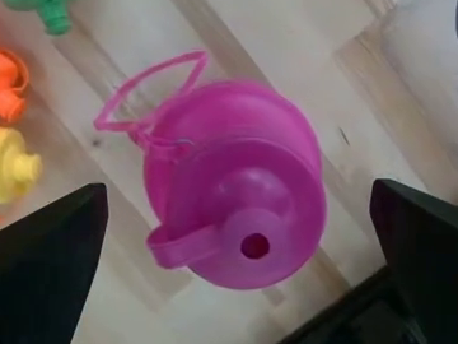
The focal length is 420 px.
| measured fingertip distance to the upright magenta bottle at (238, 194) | 0.005m. |
